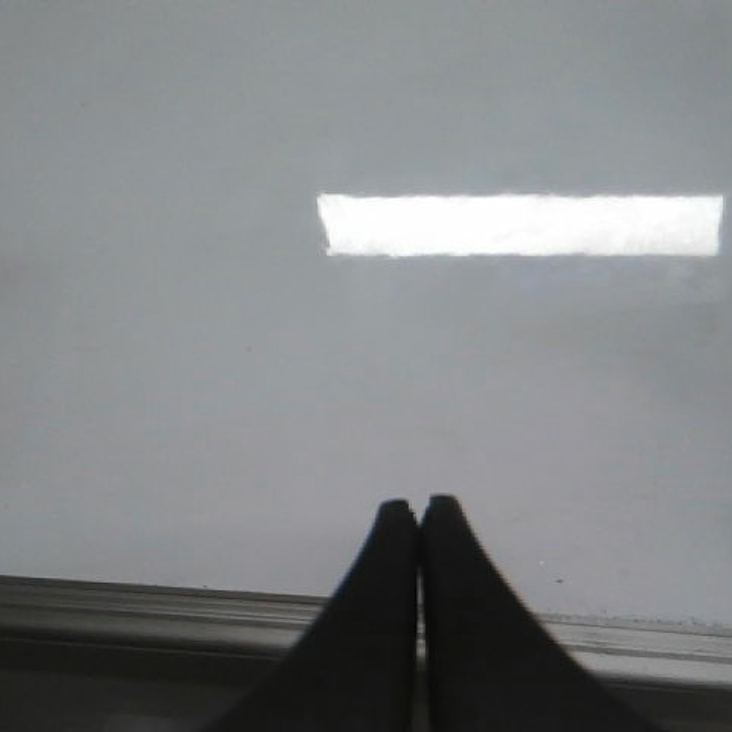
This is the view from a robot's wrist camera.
Prompt: Which direction and how far sideways to align the fingertips with the whiteboard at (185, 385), in mm?
Response: left by 91mm

Prompt: how far forward must the claw go to be level with the whiteboard
Measure in mm.
Response: 176mm

